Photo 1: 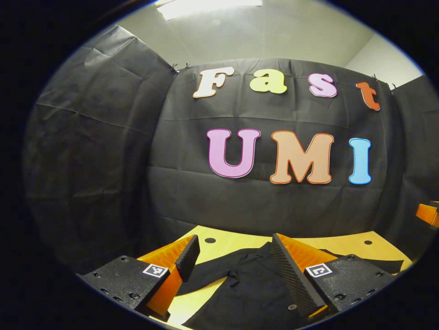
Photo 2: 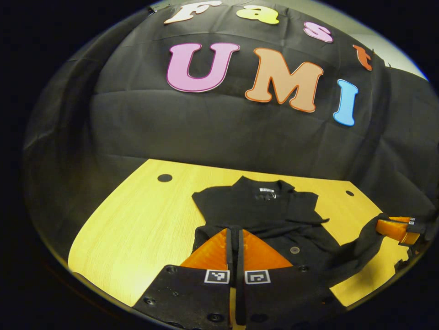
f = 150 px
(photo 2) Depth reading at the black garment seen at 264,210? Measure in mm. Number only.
348
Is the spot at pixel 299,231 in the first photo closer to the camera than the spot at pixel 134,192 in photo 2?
nope
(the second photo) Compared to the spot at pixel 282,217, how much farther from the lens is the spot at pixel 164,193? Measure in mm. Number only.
62
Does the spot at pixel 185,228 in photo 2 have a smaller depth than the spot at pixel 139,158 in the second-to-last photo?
yep
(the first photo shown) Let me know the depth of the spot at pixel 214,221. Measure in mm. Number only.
774
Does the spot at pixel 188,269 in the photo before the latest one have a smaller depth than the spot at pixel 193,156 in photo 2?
yep
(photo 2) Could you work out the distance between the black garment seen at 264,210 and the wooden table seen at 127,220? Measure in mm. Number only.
343
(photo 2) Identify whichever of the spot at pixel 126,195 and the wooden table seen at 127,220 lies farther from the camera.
spot at pixel 126,195
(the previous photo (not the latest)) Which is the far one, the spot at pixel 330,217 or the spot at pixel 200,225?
spot at pixel 200,225
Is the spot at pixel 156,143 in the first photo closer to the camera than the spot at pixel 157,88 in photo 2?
nope
